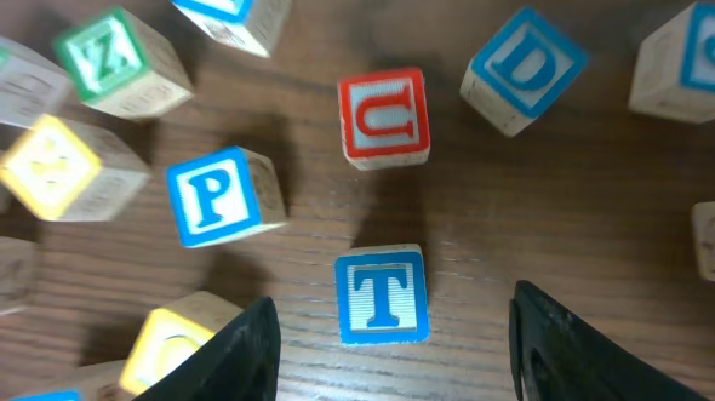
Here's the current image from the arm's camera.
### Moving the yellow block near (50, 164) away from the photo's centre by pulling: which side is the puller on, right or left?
left

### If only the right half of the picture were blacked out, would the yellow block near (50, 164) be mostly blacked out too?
no

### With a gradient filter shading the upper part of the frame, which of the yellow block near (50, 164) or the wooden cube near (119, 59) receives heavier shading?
the wooden cube

